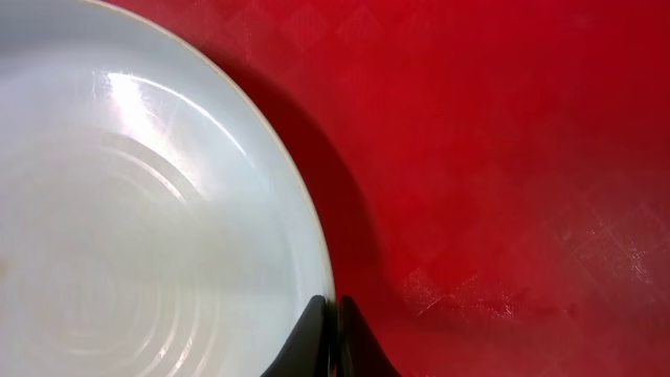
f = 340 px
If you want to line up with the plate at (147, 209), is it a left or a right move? left
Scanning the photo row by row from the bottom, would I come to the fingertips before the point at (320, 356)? no
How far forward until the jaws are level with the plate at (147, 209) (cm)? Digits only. 2.6
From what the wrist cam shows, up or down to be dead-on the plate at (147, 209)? up
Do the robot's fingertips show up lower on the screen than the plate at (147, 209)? yes
